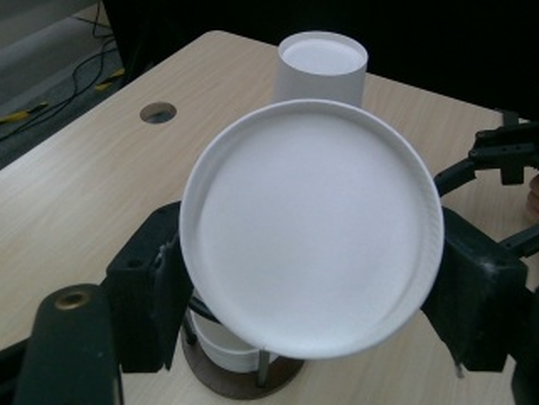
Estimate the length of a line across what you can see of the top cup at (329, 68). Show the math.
Actual span ≈ 4.9 cm
Endpoints: (278, 66), (364, 71)
Span in pixels = sqrt((364 - 278)^2 + (71 - 66)^2) = 86 px
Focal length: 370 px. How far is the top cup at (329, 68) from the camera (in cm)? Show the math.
Distance from the camera = focal length * actual span / span in pixels = 370 * 4.9 / 86 = 21.1 cm
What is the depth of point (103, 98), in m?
1.63
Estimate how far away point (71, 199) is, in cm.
39.4
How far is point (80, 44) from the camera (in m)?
1.81
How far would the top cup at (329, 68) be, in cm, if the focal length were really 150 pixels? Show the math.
Distance from the camera = focal length * actual span / span in pixels = 150 * 4.9 / 86 = 8.5 cm
